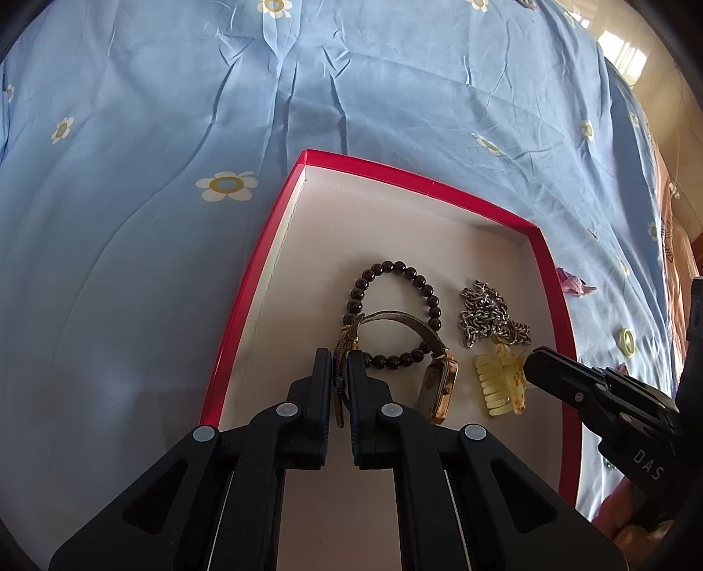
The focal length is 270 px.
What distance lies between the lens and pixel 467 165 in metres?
0.231

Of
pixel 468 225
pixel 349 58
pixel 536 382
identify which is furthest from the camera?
pixel 349 58

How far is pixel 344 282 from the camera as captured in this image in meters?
0.155

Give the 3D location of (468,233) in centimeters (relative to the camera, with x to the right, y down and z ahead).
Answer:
(10.4, -4.4, 19.6)

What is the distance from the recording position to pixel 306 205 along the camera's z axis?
177 millimetres

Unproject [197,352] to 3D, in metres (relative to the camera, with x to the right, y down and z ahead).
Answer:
(-0.067, 0.030, 0.113)

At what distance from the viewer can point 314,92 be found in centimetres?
25.0

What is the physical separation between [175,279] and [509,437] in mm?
215

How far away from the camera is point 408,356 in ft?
0.444

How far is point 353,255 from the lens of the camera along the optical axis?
16.5 cm

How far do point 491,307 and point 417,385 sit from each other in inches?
3.00

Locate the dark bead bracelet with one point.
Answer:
[396, 308]

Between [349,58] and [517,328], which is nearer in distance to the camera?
[517,328]

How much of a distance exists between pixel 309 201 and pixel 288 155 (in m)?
0.065

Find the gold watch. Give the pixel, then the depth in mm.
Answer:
(440, 387), 111 mm

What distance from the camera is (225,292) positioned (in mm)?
131

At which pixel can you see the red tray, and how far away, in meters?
(246, 308), 0.117 meters

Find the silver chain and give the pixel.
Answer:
[488, 314]

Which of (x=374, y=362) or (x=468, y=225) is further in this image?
(x=468, y=225)

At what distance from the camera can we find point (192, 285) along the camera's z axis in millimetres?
127

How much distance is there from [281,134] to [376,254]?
15.7 centimetres
